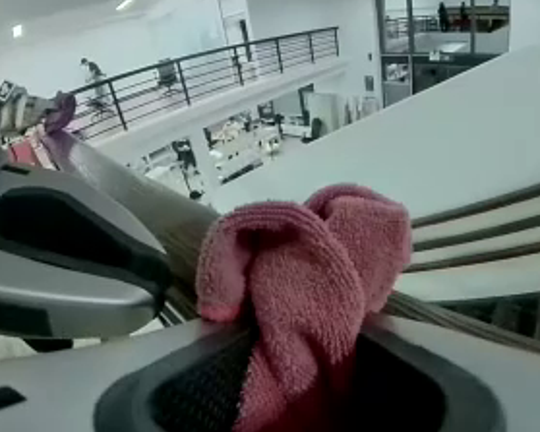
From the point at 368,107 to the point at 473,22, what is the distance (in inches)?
151.40

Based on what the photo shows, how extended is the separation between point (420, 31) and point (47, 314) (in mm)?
8829

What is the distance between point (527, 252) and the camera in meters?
1.370

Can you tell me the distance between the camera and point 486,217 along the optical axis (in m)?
1.480

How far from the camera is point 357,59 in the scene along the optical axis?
761.5cm

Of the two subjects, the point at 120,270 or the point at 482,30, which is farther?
the point at 482,30

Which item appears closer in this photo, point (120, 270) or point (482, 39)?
point (120, 270)

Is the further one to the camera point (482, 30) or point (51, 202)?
point (482, 30)

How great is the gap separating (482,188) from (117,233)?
5.963ft

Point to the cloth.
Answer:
[291,276]

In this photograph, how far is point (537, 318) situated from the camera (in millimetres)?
1267

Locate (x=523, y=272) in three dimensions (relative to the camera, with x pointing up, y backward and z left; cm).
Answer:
(-41.0, -143.8, -152.5)

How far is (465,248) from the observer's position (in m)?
1.693

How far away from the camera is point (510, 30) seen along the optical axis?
4571 millimetres

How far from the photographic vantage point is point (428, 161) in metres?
1.609

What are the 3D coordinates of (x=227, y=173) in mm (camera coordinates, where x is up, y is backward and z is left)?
(981, -6837, 1008)

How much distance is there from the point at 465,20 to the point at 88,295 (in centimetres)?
850.6

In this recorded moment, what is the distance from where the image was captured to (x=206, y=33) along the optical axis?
259.94 inches
